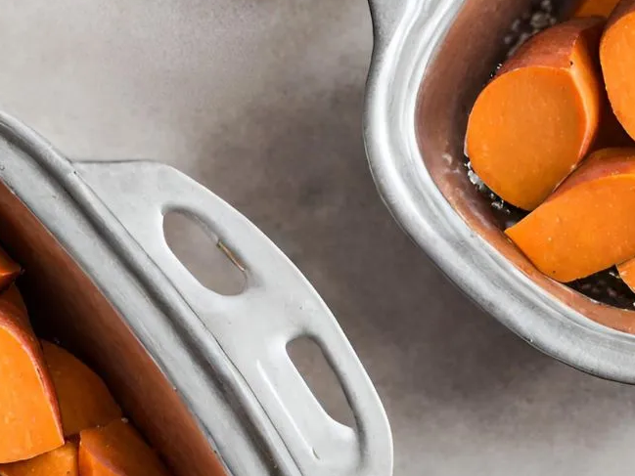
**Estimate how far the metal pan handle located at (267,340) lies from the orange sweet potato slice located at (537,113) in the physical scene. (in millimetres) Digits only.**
111

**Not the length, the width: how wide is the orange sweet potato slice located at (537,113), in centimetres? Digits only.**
3.8

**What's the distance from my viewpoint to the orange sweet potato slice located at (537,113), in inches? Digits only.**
21.9

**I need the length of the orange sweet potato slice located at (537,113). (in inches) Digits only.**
2.4

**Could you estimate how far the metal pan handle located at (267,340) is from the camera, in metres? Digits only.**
0.533

